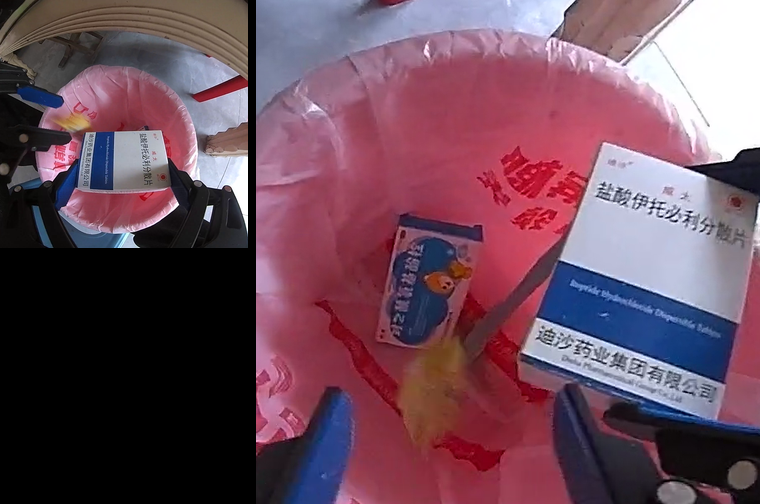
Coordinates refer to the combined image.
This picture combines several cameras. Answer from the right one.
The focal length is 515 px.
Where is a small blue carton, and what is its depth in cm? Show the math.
Pixel: (428, 288)
Endpoints: (387, 276), (467, 292)
Size in the image = sqrt((467 - 387)^2 + (292 - 276)^2) = 82 px
Real size ≈ 6.0 cm
Distance = focal length * real size / size in the image = 515 * 6.0 / 82 = 37.7 cm
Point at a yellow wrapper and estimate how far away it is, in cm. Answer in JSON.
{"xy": [432, 396], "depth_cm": 40.9}
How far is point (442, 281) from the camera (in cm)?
37.6
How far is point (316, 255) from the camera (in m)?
0.279
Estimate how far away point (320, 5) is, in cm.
45.0
